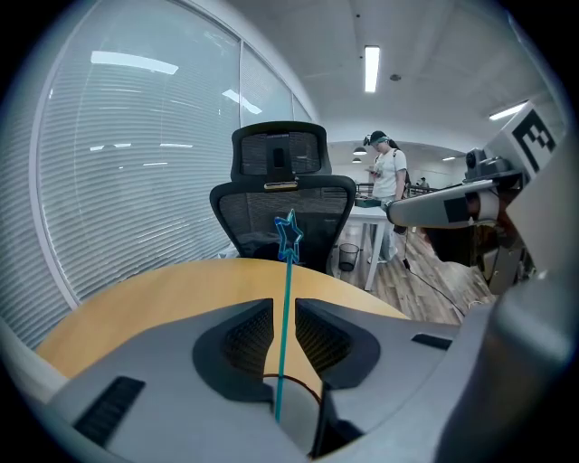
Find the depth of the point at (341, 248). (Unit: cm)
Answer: approximately 162.8 cm
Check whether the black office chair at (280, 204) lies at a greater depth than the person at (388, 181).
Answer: no
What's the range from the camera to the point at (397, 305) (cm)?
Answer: approximately 97.6 cm
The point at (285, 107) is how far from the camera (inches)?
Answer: approximately 55.9 in
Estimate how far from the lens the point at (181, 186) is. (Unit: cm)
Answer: approximately 55.4 cm
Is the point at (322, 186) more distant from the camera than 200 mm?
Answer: yes
